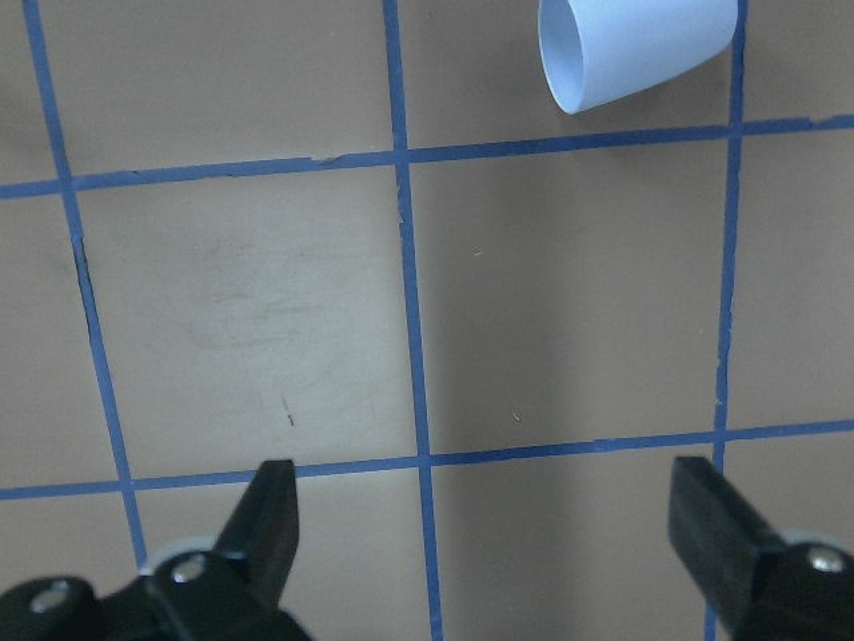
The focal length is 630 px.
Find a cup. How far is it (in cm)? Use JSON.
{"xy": [606, 50], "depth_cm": 35.9}
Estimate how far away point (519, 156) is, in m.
0.445
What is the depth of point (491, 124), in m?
0.439
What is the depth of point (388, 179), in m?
0.446
